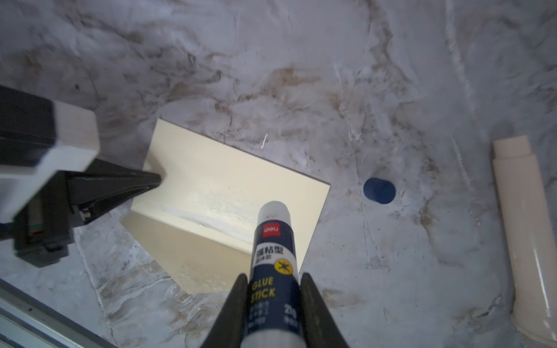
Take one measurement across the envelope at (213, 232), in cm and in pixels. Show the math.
Physical size ≈ 17.8 cm
Edge pixels: (190, 293), (245, 151)
Size in pixels = √((245 - 190)² + (293 - 151)²) = 152 px
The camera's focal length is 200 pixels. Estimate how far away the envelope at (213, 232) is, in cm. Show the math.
Depth = focal length × physical size / size in pixels = 200 × 17.8 / 152 = 23.4 cm
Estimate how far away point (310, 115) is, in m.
0.232
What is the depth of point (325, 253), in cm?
24.0
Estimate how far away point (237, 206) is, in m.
0.237
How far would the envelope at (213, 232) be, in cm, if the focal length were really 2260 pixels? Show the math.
Depth = focal length × physical size / size in pixels = 2260 × 17.8 / 152 = 264.7 cm
